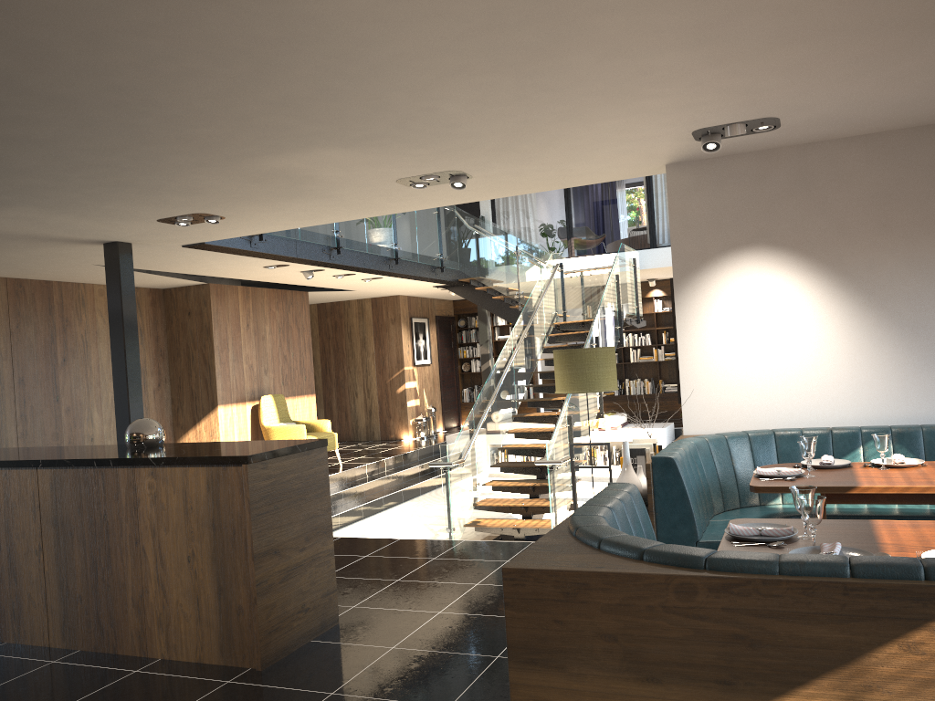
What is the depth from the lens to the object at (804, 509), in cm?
307.3
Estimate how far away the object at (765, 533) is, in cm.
312.3
